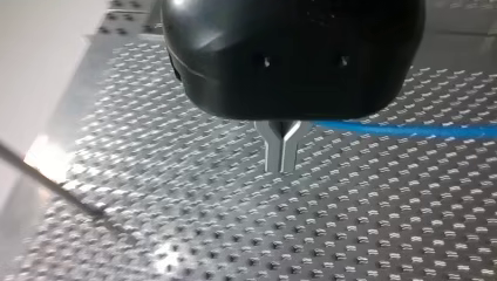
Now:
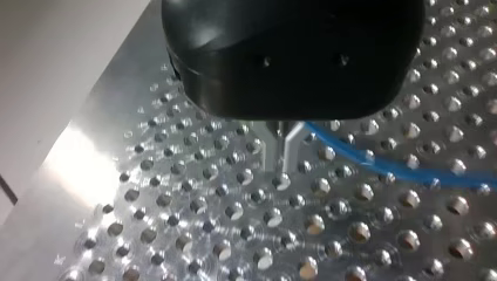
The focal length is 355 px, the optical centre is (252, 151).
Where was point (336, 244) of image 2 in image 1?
out of view
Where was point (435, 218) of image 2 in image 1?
out of view
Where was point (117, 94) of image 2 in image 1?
[17, 208]
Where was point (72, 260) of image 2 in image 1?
out of view
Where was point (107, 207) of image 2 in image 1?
out of view
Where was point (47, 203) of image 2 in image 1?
out of view
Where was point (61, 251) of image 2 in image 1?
out of view
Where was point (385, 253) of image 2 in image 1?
out of view
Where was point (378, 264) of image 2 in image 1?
out of view
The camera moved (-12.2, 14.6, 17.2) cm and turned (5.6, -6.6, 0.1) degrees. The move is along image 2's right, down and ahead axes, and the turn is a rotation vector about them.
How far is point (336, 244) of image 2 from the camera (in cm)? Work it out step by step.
Same point in image 1: out of view, so can't triangulate
Depth ≈ 16.1 cm
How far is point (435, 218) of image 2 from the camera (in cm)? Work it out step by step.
Same point in image 1: out of view, so can't triangulate
Depth ≈ 15.8 cm
